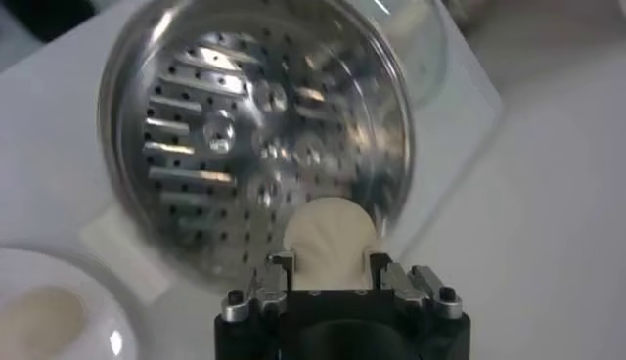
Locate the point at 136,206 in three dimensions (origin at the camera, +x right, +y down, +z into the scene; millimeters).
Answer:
(-144, 18, 257)

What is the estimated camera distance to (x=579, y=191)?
0.452m

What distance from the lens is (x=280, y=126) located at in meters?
0.370

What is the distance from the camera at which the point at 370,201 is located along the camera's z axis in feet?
1.214

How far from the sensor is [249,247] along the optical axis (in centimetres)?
35.3

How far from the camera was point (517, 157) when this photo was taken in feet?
1.904

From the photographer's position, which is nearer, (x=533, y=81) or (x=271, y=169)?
(x=271, y=169)

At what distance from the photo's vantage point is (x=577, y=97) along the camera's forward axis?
0.599 m

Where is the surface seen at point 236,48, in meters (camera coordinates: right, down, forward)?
(-0.087, -0.146, 0.349)

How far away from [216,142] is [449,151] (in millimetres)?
477

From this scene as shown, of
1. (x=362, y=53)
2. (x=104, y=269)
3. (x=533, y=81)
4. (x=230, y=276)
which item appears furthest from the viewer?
(x=533, y=81)

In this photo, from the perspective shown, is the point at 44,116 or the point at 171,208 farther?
the point at 44,116

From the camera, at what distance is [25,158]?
1.258ft

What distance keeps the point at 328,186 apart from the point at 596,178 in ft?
1.247

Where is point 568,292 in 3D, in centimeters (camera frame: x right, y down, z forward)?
(31.0, 13.4, 39.5)

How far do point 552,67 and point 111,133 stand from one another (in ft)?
2.873

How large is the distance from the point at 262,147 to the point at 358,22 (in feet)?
0.546

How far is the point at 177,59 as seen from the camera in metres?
0.321

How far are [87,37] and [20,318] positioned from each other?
13.79 inches

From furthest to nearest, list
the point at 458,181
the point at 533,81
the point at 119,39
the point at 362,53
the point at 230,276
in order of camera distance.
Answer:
the point at 533,81 → the point at 458,181 → the point at 362,53 → the point at 230,276 → the point at 119,39

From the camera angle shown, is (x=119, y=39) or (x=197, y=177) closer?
(x=119, y=39)

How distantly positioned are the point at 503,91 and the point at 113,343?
90.8 cm

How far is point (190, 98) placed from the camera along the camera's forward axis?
1.070ft
